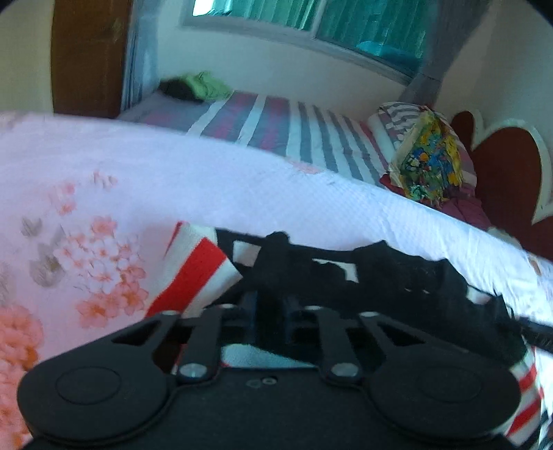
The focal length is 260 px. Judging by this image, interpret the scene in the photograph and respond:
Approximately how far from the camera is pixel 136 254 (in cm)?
17.9

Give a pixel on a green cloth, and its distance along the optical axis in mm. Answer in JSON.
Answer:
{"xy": [207, 84], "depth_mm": 1126}

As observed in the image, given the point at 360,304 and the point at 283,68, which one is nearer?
the point at 360,304

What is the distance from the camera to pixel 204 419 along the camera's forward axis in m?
0.04

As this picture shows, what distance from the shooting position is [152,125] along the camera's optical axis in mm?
845

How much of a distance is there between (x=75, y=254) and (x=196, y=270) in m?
0.11

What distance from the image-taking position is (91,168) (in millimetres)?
233

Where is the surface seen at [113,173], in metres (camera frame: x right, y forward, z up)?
(-0.168, 0.235, 0.065)

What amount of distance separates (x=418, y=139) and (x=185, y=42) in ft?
4.68

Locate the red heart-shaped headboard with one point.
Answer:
(505, 172)

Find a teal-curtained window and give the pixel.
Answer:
[311, 17]

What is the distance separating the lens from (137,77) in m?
1.19

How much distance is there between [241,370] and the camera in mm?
60

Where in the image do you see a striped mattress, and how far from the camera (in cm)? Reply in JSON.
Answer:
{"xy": [276, 120], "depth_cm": 113.8}

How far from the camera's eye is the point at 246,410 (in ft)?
0.15

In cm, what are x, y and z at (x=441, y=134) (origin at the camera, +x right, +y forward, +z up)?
(81.9, 96.4, 47.5)

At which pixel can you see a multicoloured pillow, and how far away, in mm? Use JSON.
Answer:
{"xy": [429, 163], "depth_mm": 983}

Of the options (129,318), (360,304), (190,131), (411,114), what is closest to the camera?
(129,318)

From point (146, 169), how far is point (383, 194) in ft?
1.02

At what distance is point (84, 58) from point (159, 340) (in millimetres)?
2116

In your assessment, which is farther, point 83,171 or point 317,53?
point 317,53

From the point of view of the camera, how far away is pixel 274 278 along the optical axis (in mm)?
164

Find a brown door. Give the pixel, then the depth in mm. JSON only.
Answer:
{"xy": [86, 55], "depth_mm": 1124}
